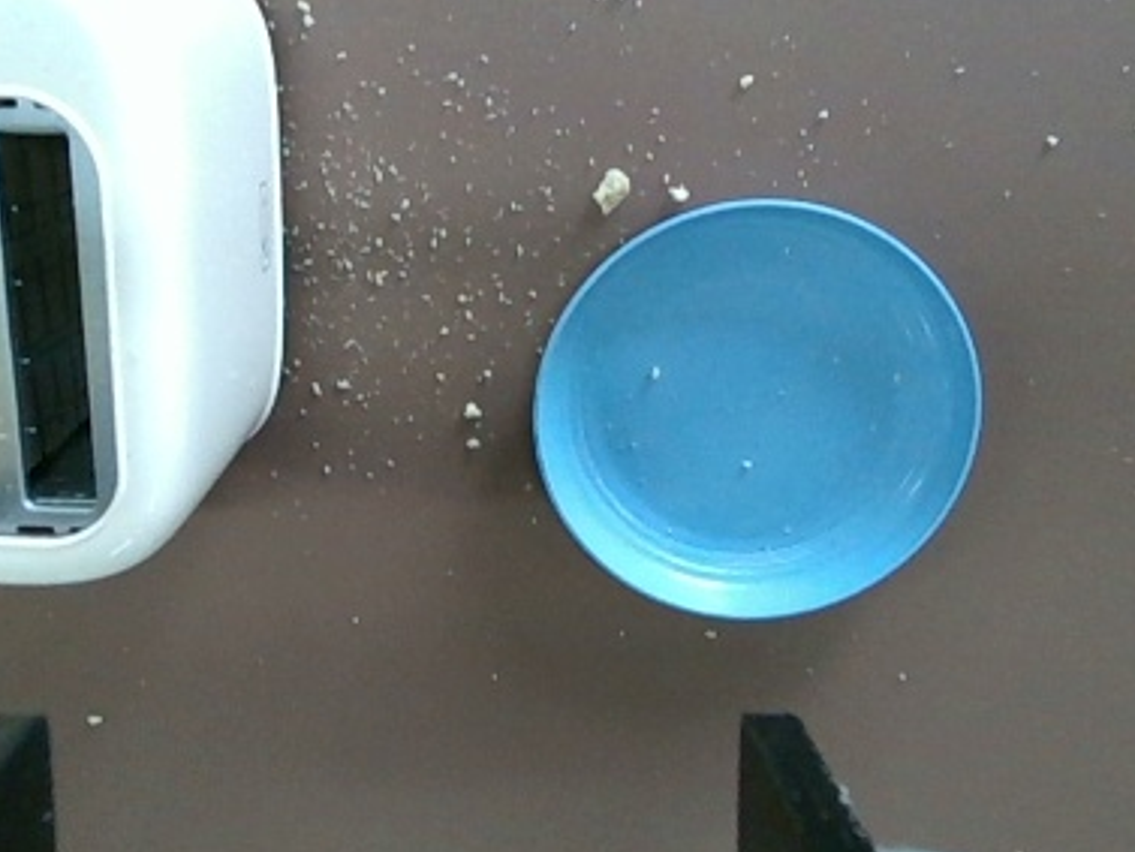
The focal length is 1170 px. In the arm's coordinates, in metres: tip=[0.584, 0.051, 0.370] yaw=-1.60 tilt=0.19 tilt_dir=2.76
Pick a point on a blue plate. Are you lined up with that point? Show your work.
Blue plate: at (760, 410)
Where the gripper would land: (505, 218)
Error right in the image ≈ 0.117 m
Error up in the image ≈ -0.090 m
Image right, in the arm's axes = (cos(yaw), sin(yaw)) = (cos(-1.60), sin(-1.60)) = (-0.029, -1.000)
Image up, in the arm's axes = (-sin(yaw), cos(yaw)) = (1.000, -0.029)
Move = error right * image right + error up * image up = 0.117 * (-0.029, -1.000) + (-0.090) * (1.000, -0.029) = (-0.093, -0.114) m
Goal = tip + move = (0.584, 0.051) + (-0.093, -0.114) = (0.491, -0.063) m
Distance to move = sqrt((-0.093)^2 + (-0.114)^2) = 0.147 m
Lined up (within 0.02 m)? 0.147 >= 0.02, so no
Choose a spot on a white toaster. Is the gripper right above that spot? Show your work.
White toaster: at (179, 230)
Where the gripper would land: (505, 218)
Error right in the image ≈ -0.101 m
Error up in the image ≈ 0.026 m
Image right, in the arm's axes = (cos(yaw), sin(yaw)) = (cos(-1.60), sin(-1.60)) = (-0.029, -1.000)
Image up, in the arm's axes = (-sin(yaw), cos(yaw)) = (1.000, -0.029)
Move = error right * image right + error up * image up = -0.101 * (-0.029, -1.000) + 0.026 * (1.000, -0.029) = (0.029, 0.100) m
Goal = tip + move = (0.584, 0.051) + (0.029, 0.100) = (0.613, 0.151) m
Distance to move = sqrt(0.029^2 + 0.100^2) = 0.104 m
Lined up (within 0.02 m)? 0.104 >= 0.02, so no
